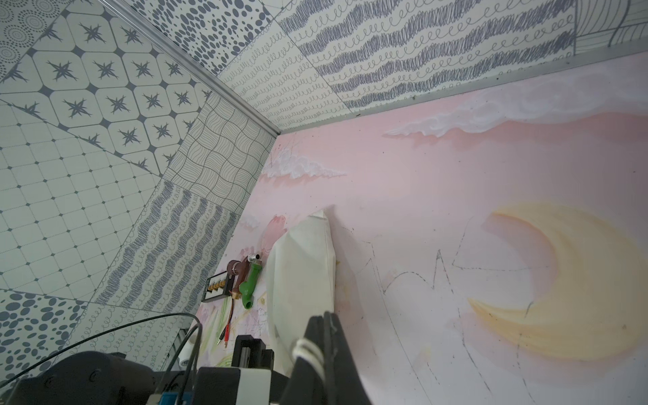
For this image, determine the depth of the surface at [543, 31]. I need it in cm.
30.8

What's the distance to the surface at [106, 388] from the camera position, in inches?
5.9

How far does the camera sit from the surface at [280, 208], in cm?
65.3

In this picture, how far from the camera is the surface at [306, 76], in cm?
57.1

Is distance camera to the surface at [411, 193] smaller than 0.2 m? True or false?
False

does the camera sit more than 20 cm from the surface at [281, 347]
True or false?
True

